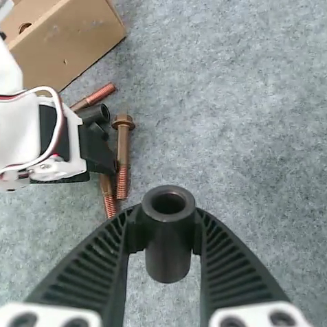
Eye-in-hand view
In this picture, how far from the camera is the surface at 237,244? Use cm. Approx. 10.2 cm
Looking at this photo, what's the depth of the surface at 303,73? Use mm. Approx. 244 mm
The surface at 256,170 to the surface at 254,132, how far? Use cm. Approx. 3.3 cm
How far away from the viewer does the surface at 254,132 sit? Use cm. Approx. 24.1 cm
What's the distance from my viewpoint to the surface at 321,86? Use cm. Approx. 23.4 cm
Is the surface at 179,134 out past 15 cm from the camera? Yes
